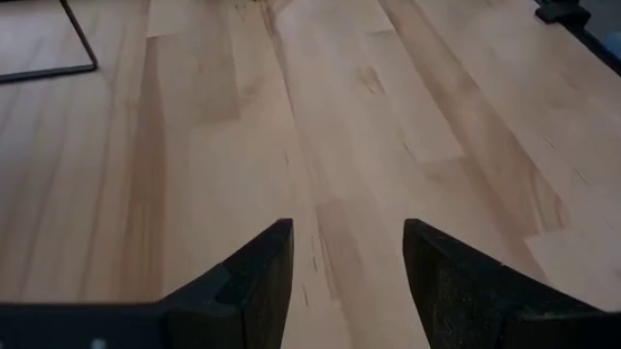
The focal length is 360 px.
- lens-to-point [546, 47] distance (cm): 38.8
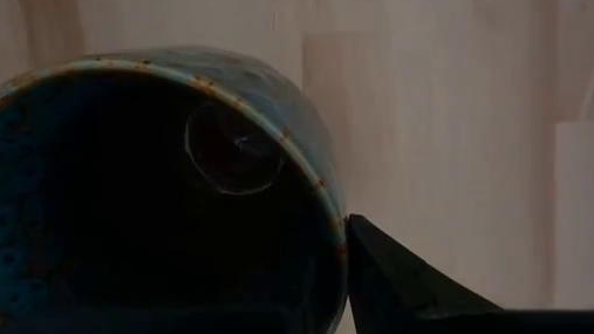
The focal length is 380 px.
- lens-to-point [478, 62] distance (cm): 20.4
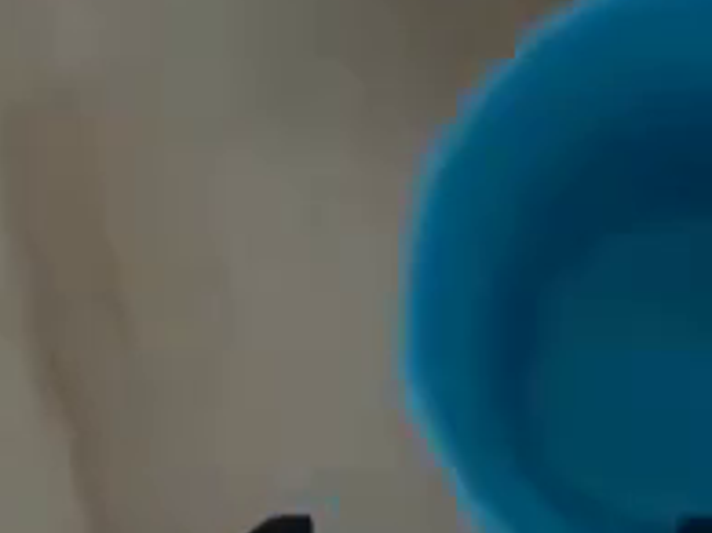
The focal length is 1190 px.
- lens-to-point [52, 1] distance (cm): 27.7
